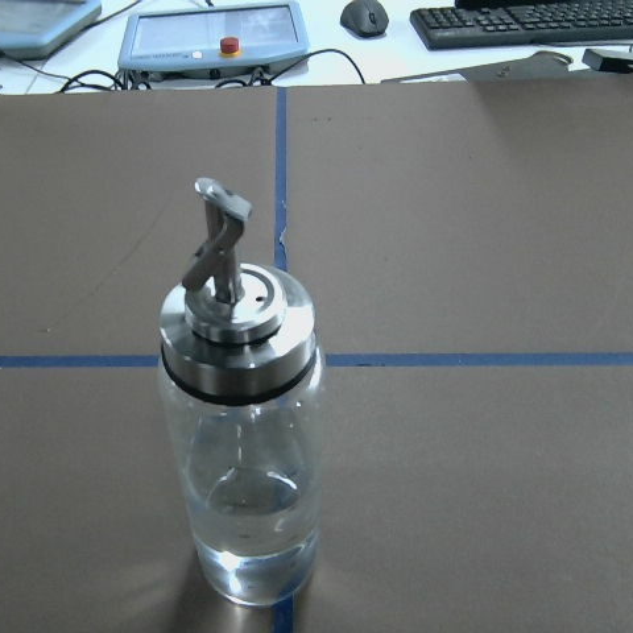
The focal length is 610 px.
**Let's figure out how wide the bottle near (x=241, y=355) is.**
6 centimeters

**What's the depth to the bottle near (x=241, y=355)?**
19 centimeters

